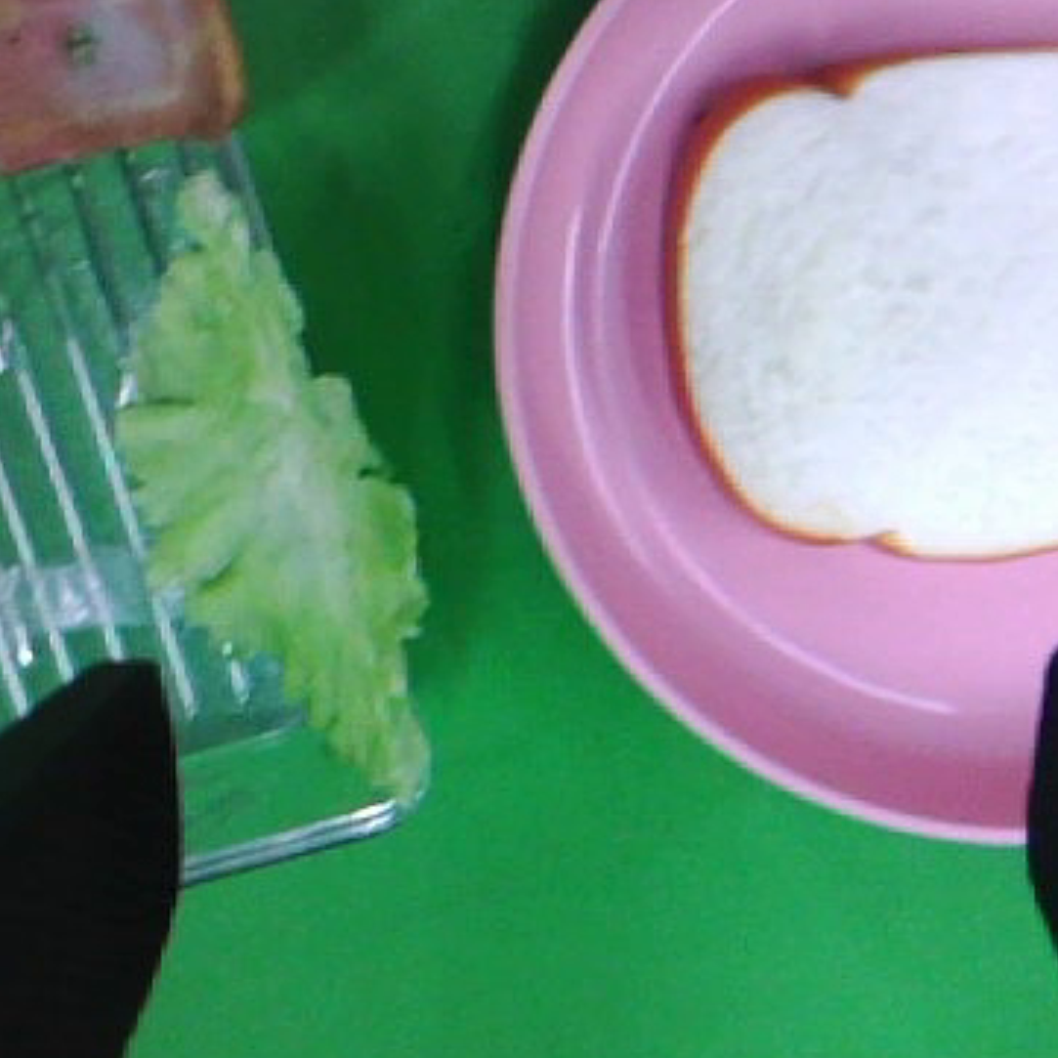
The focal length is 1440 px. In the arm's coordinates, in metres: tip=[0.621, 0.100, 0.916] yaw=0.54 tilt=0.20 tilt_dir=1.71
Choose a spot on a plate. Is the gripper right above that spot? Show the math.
Plate: at (581, 323)
Where the gripper would land: (521, 400)
Offset right in the picture ≈ 0.013 m
Offset up in the picture ≈ 0.011 m
Picture right, in the arm's axes = (cos(yaw), sin(yaw)) = (cos(0.54), sin(0.54)) = (0.858, 0.514)
Picture up, in the arm's axes = (-sin(yaw), cos(yaw)) = (-0.514, 0.858)
Move = offset right × picture right + offset up × picture up = 0.013 × (0.858, 0.514) + 0.011 × (-0.514, 0.858) = (0.005, 0.016) m
New position = tip + move = (0.621, 0.100) + (0.005, 0.016) = (0.626, 0.116) m
Length of the move = √(0.005² + 0.016²) = 0.017 m
Lined up (within 0.02 m)? 0.017 < 0.02, so yes
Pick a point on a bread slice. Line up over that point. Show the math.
Bread slice: at (1018, 297)
Where the gripper would land: (521, 400)
Offset right in the picture ≈ 0.095 m
Offset up in the picture ≈ 0.020 m
Picture right, in the arm's axes = (cos(yaw), sin(yaw)) = (cos(0.54), sin(0.54)) = (0.858, 0.514)
Picture up, in the arm's axes = (-sin(yaw), cos(yaw)) = (-0.514, 0.858)
Move = offset right × picture right + offset up × picture up = 0.095 × (0.858, 0.514) + 0.020 × (-0.514, 0.858) = (0.071, 0.066) m
New position = tip + move = (0.621, 0.100) + (0.071, 0.066) = (0.692, 0.166) m
Length of the move = √(0.071² + 0.066²) = 0.097 m
Lined up to begin with (within 0.02 m)? 0.097 ≥ 0.02, so no
